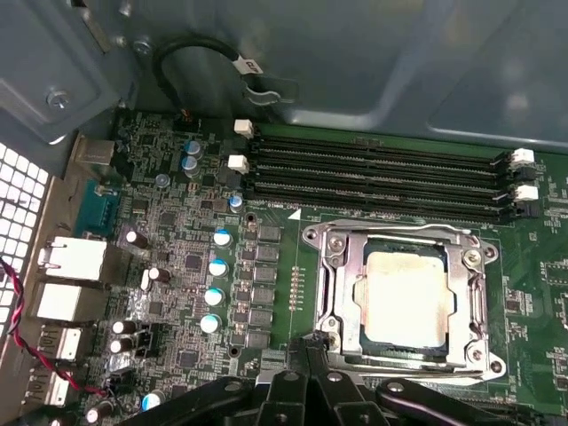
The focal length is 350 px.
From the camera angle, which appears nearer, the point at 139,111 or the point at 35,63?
the point at 35,63

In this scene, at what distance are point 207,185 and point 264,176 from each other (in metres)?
0.032

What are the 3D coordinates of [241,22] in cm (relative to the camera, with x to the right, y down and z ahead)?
(-1.6, -7.7, 13.8)

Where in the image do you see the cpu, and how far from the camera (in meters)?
(404,297), 0.169 meters

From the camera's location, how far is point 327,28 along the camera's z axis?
0.138m

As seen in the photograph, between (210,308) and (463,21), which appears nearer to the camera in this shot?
(463,21)

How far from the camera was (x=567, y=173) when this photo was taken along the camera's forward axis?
0.655 feet

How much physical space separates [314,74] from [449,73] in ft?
0.195

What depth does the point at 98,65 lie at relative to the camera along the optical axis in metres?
0.130

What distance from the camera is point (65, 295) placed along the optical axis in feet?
0.477

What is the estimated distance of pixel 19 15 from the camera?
3.90 inches

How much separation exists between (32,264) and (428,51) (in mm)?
184

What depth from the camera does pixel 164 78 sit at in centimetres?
16.0

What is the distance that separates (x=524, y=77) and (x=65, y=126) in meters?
0.194

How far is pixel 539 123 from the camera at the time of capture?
18.1cm

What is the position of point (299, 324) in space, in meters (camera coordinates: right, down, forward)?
(0.008, 0.052, 0.172)

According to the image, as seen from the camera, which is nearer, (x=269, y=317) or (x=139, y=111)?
(x=269, y=317)

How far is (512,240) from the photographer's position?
0.187 m

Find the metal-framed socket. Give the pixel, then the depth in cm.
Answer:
(333,294), 17.2 cm
